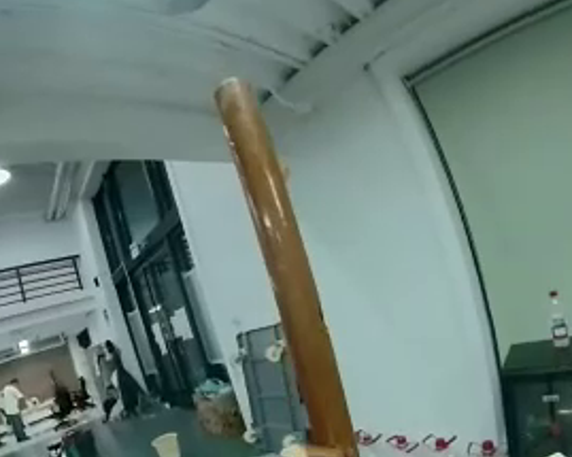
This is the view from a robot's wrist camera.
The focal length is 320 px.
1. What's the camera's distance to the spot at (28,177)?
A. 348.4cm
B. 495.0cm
B
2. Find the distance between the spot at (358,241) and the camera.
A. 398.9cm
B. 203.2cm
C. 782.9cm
B
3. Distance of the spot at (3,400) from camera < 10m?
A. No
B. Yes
B
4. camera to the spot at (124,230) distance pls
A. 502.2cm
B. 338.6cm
A
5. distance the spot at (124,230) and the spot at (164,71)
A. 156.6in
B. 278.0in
A
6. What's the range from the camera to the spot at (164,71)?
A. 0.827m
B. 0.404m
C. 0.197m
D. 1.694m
D
